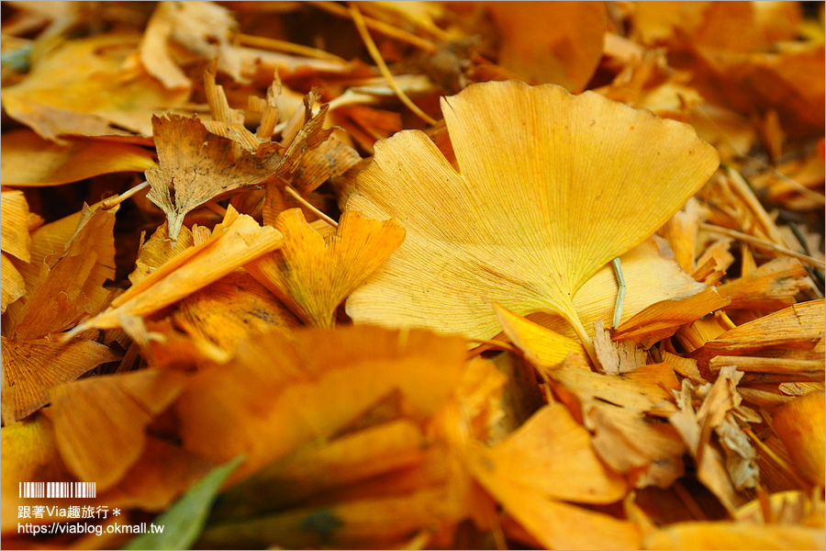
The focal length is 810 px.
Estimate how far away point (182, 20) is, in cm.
18.3
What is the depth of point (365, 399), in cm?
10.4
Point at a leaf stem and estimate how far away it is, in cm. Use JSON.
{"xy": [619, 293], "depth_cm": 13.4}
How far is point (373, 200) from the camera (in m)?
0.132
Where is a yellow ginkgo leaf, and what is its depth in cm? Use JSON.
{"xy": [518, 205], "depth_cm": 13.4}
